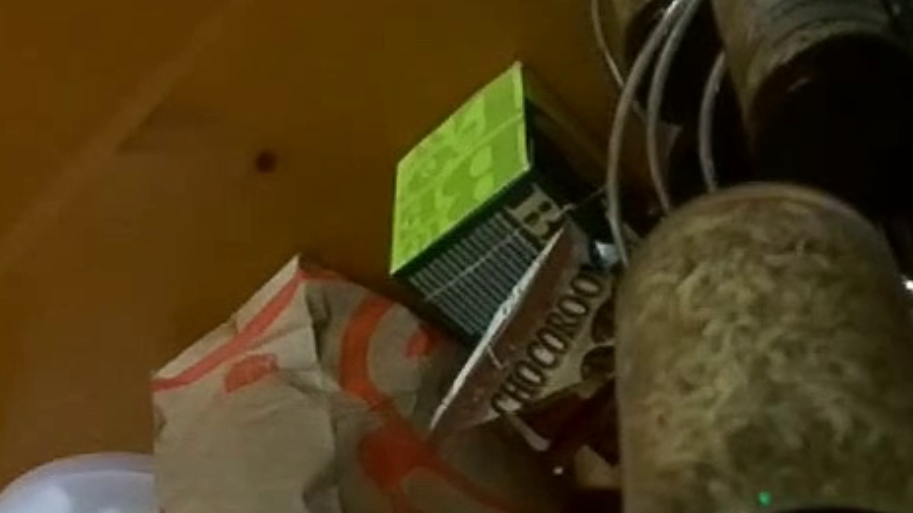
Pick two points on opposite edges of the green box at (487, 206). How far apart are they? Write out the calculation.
Physical size ≈ 9.0 cm
Edges: (396, 282), (577, 133)
Size in the image = sqrt((577 - 396)^2 + (282 - 133)^2) = 234 px
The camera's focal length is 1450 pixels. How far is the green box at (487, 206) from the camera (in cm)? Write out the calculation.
Depth = focal length * physical size / size in the image = 1450 * 9.0 / 234 = 55.8 cm
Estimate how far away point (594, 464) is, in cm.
60.4
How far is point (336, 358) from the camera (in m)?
0.58
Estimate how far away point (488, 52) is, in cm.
57.7
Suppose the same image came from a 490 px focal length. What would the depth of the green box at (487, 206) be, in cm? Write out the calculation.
Depth = focal length * physical size / size in the image = 490 * 9.0 / 234 = 18.8 cm
